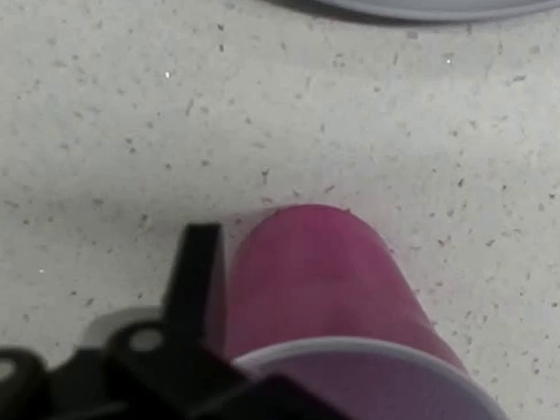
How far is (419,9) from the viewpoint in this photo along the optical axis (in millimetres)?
256

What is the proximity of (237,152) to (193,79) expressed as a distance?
29mm

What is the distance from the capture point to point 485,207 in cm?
29.4

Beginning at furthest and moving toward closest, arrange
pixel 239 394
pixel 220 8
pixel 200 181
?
pixel 200 181 > pixel 220 8 > pixel 239 394

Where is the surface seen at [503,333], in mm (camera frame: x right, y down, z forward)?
(83, 45, 314)

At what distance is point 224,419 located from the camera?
92 millimetres

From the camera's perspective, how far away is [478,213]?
0.969 feet

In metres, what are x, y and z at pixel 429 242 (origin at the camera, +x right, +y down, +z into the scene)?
(0.053, 0.011, 0.299)

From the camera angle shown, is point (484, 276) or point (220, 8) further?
point (484, 276)

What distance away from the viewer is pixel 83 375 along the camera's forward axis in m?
0.116

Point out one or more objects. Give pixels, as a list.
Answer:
- tapered magenta cup [323,275]

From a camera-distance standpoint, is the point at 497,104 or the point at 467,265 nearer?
the point at 497,104

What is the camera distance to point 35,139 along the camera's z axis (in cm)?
28.4

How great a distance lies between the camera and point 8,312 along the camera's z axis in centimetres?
30.9

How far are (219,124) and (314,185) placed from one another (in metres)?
0.039

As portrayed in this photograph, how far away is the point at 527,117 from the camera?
0.282 metres

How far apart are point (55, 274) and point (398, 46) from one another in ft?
0.475
